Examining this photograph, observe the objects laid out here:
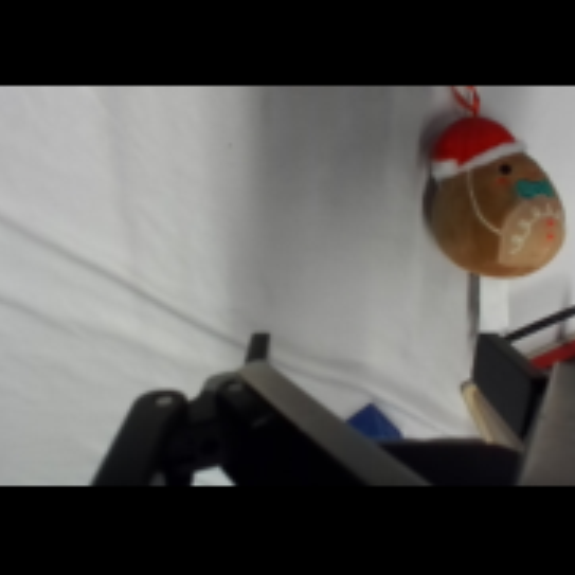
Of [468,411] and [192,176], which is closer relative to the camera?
[192,176]

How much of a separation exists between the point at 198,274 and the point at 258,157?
0.124 metres

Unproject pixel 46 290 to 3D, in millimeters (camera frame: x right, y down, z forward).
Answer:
(-233, 3, 377)

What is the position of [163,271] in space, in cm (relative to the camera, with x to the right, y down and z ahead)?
(-11.9, -1.5, 37.2)

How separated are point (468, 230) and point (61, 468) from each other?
49.8 centimetres

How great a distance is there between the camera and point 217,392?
0.105m

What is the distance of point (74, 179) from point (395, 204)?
288mm

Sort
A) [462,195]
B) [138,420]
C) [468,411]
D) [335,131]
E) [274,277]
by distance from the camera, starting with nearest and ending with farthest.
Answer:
[138,420]
[462,195]
[335,131]
[274,277]
[468,411]

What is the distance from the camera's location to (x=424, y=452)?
0.085m

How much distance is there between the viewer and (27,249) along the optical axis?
364 mm

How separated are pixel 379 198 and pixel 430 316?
5.24 inches

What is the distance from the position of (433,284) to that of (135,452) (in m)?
0.347

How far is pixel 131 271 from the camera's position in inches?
14.63

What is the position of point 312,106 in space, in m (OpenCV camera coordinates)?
(0.022, -0.153, 0.325)

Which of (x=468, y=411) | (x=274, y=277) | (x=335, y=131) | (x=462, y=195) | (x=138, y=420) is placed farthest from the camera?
(x=468, y=411)

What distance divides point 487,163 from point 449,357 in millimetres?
206

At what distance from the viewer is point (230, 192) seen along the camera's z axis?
348 mm

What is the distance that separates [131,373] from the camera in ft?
1.339

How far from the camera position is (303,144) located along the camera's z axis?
13.20 inches

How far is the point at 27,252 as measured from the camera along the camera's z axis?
365 millimetres

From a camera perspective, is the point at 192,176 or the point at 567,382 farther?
the point at 192,176

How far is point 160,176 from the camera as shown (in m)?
0.343

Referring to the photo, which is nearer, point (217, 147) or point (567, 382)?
point (567, 382)
